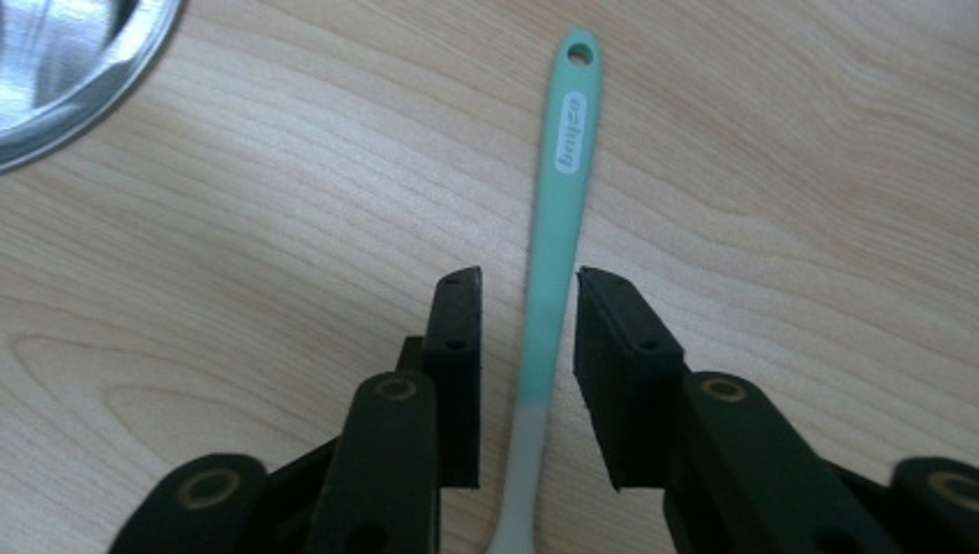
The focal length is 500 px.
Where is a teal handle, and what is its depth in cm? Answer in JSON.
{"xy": [562, 169], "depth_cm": 14.4}
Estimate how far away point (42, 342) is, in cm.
13.6
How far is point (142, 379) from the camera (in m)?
0.14
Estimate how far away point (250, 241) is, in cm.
14.2
